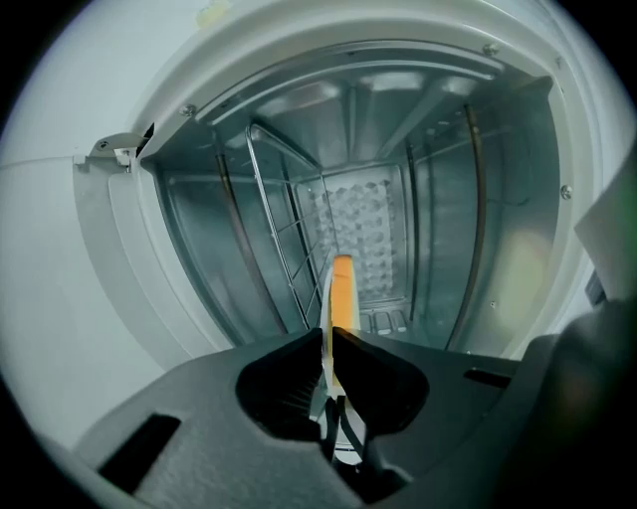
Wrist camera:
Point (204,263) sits 91 mm from the camera.
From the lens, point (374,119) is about 77 mm away.
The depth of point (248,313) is 125 mm.
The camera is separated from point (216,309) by 95 mm.
